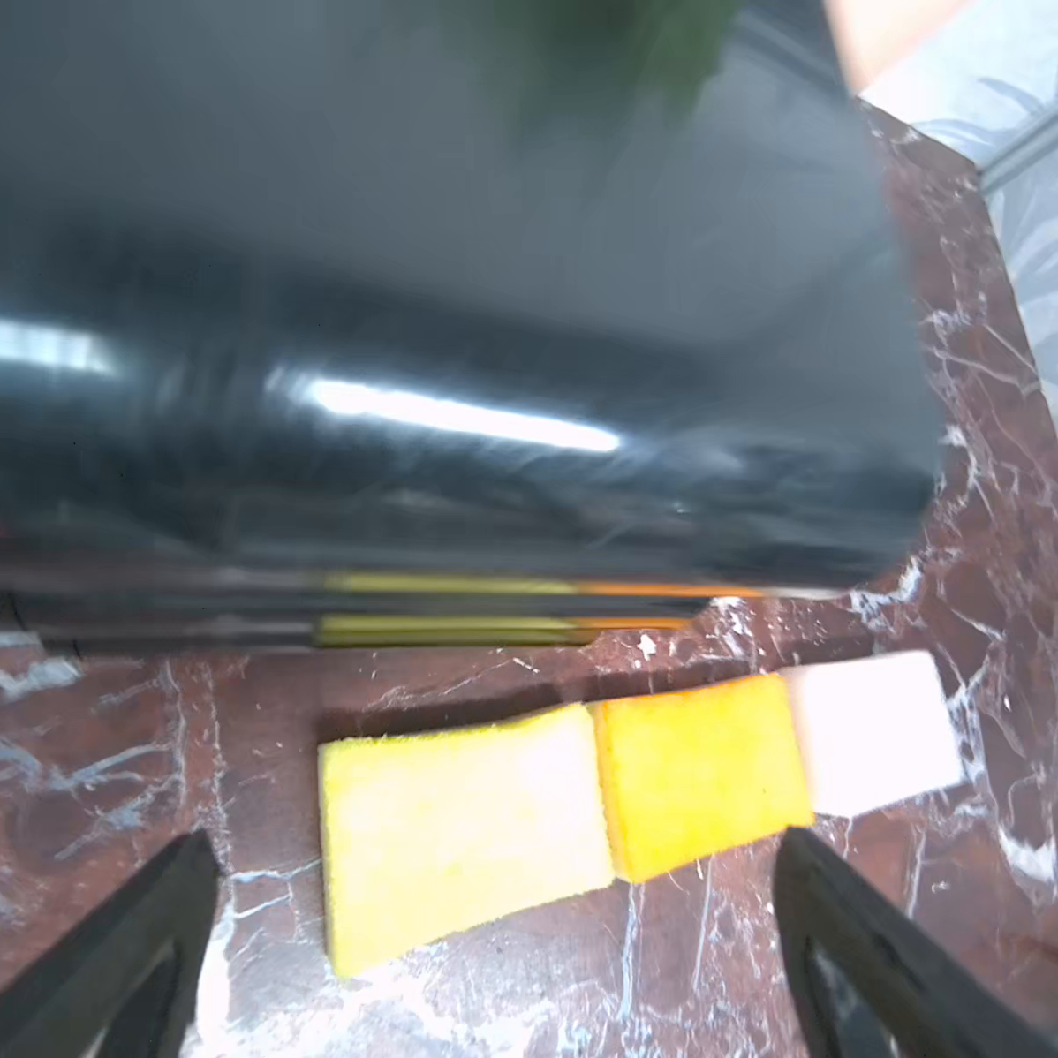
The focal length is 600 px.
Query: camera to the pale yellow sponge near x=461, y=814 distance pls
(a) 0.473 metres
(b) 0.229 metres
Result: (b) 0.229 metres
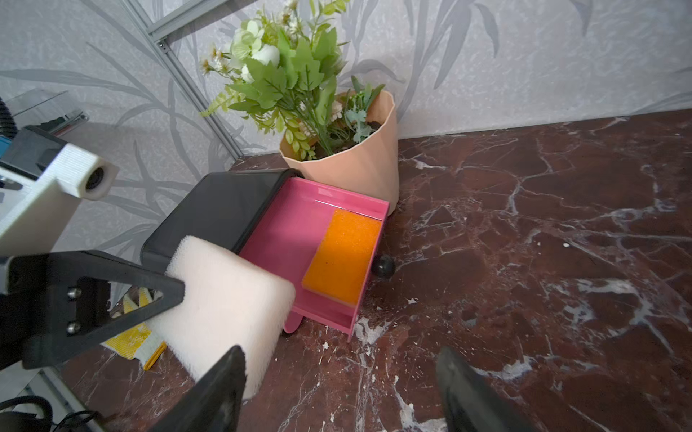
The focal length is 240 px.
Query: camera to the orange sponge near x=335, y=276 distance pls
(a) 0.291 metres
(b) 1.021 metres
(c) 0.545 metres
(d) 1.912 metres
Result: (a) 0.291 metres
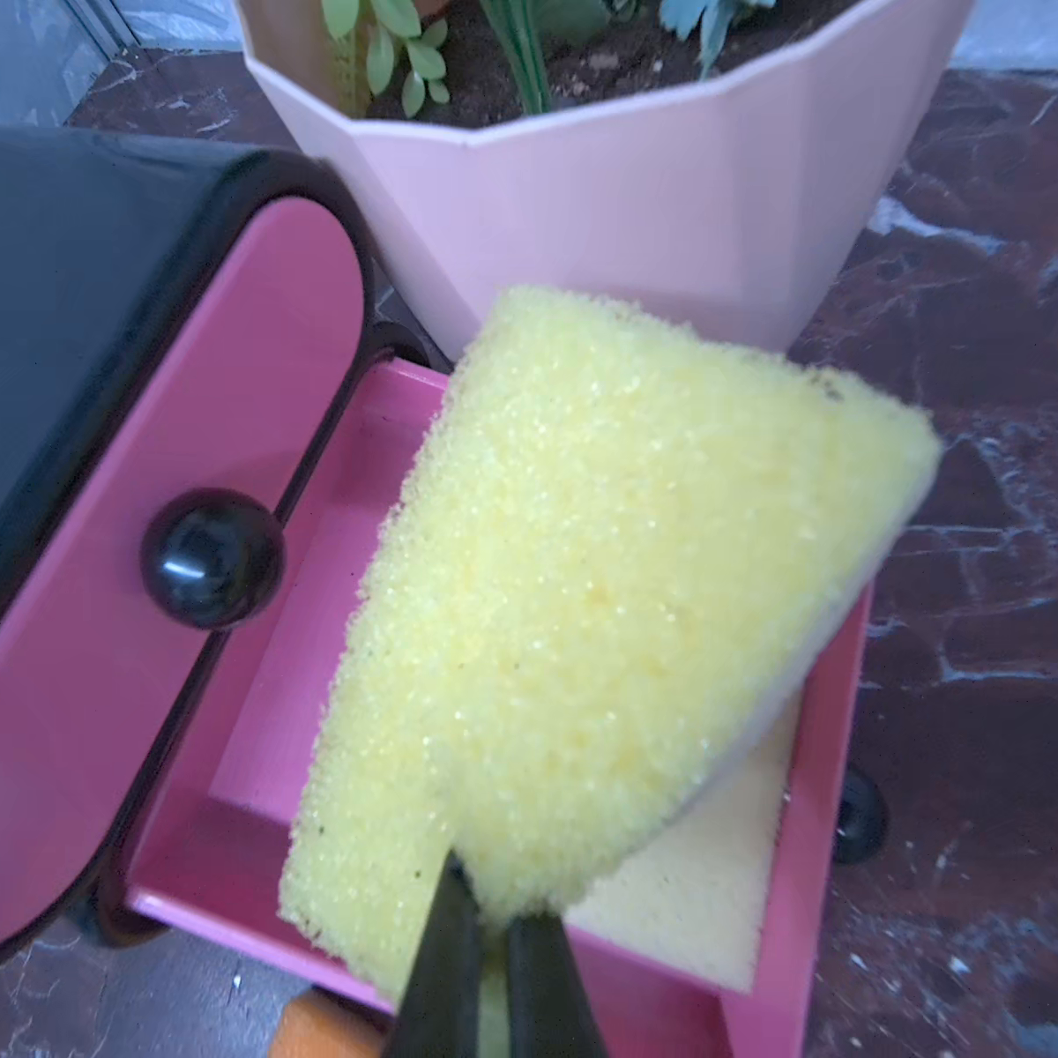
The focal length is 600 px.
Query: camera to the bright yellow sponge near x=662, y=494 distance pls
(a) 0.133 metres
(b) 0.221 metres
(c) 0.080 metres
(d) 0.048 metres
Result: (c) 0.080 metres
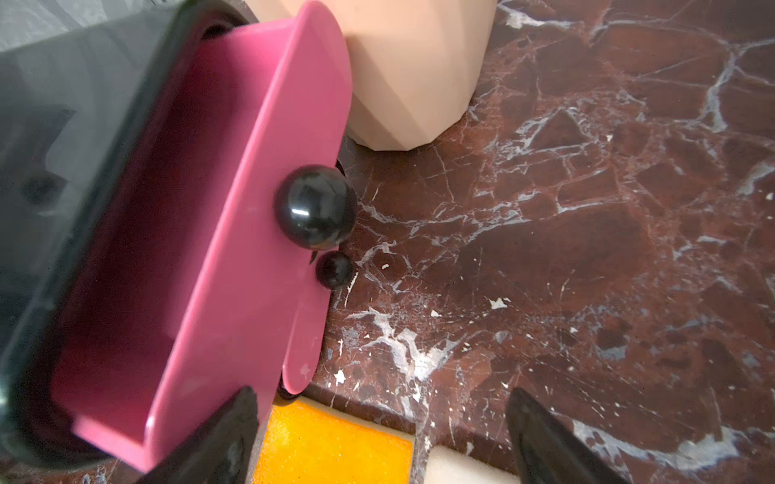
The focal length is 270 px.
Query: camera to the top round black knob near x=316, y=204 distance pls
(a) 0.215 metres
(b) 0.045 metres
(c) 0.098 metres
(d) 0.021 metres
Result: (c) 0.098 metres
